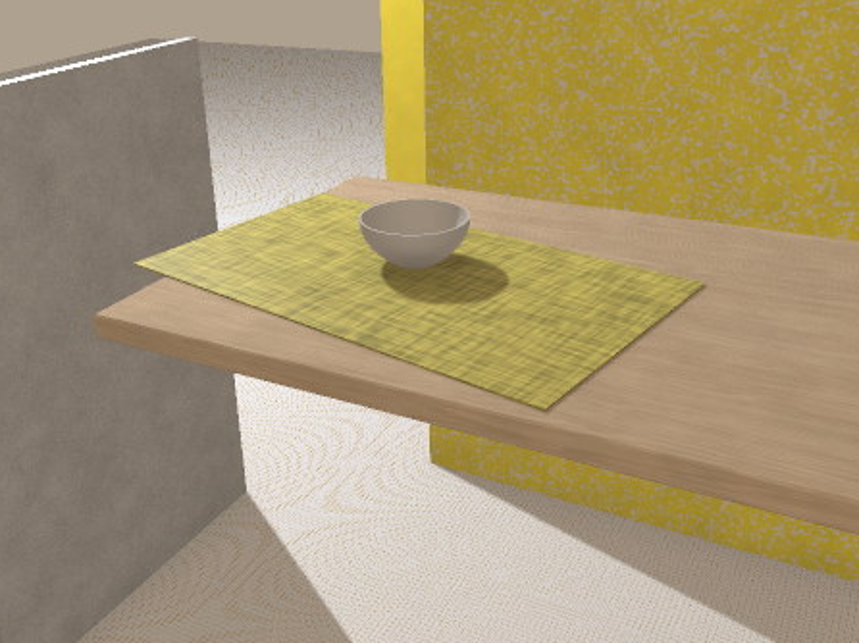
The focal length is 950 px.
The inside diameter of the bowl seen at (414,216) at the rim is 117 millimetres.
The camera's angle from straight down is 64 deg.
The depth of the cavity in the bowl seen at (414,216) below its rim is 50 millimetres.
